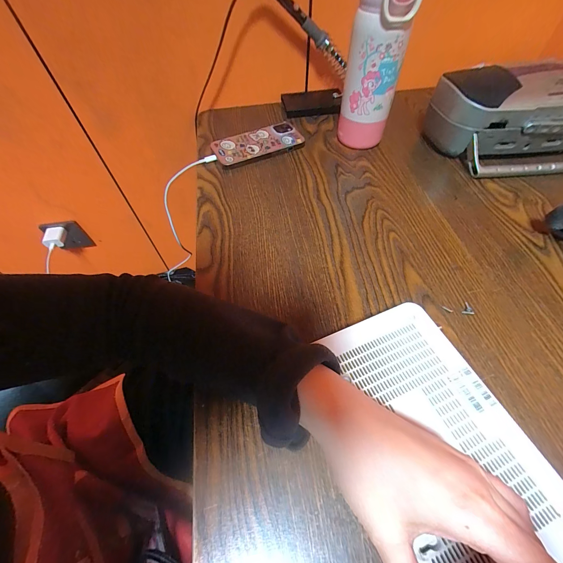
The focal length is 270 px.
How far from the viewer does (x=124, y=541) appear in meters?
0.298

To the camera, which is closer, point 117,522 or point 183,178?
point 117,522

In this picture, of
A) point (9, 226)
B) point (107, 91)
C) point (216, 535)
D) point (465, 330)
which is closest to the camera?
point (216, 535)

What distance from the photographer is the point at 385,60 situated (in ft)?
1.062

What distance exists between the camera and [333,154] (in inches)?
16.78

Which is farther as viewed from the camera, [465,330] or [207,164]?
[207,164]

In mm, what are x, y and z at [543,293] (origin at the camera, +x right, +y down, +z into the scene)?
(274, 12, 286)

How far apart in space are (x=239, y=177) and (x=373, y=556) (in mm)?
433

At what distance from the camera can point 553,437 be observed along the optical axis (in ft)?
0.713

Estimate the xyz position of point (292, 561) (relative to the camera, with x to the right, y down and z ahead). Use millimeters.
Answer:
(7, 187, 183)

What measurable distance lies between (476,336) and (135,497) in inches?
16.14

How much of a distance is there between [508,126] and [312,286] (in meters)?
0.339

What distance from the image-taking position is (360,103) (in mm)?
367

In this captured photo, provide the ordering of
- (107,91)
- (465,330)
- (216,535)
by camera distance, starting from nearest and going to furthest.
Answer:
(216,535) → (465,330) → (107,91)

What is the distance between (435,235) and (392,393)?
8.36 inches

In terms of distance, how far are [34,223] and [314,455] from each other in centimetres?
83.7

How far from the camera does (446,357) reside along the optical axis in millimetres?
223

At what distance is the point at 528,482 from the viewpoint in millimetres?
178

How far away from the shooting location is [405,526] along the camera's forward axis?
140 millimetres

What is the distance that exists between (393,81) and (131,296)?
401mm

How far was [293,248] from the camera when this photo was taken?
331mm

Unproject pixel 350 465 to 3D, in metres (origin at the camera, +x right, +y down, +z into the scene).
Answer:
(0.037, 0.100, 0.149)
